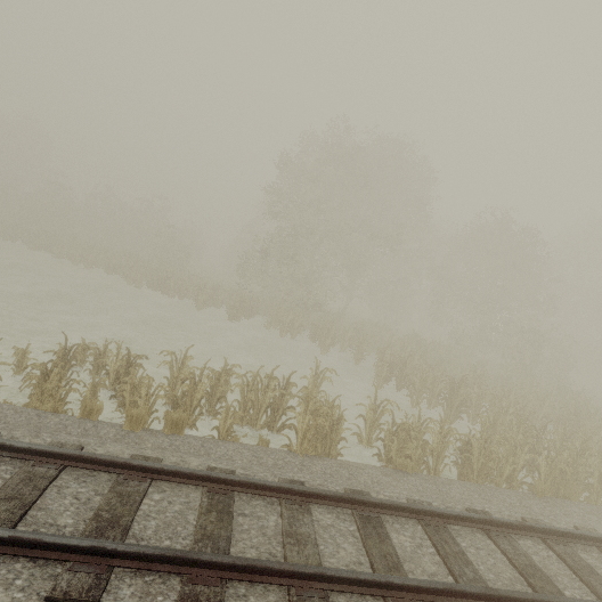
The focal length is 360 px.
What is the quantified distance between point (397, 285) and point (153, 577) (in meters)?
28.1

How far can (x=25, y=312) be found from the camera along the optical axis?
1544cm

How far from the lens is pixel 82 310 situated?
17.7m

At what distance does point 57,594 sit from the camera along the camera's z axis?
3.77m

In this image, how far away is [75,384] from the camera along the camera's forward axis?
10.5 m

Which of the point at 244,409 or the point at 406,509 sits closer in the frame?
the point at 406,509

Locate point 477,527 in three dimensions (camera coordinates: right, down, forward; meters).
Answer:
(3.09, 3.93, 6.51)

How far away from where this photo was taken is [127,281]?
25268 millimetres

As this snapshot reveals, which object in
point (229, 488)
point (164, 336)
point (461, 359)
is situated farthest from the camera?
point (461, 359)

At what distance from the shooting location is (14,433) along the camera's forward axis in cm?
603

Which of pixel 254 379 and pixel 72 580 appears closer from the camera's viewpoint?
pixel 72 580

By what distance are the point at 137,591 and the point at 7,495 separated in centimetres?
214

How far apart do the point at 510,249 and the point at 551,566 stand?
943 inches

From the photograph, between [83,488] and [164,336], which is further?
[164,336]

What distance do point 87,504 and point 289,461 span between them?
3.62m

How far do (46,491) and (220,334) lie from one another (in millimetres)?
14356

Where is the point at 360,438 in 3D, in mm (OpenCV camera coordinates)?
(1685, 3772, 10290)

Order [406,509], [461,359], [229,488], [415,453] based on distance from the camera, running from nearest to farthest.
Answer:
[229,488] < [406,509] < [415,453] < [461,359]

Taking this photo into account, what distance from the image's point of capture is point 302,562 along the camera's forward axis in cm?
486

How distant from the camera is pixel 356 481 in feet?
24.2

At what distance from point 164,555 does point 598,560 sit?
24.2 ft

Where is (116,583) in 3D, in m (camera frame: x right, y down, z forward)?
(-1.93, 2.96, 4.08)

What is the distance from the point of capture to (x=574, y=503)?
349 inches
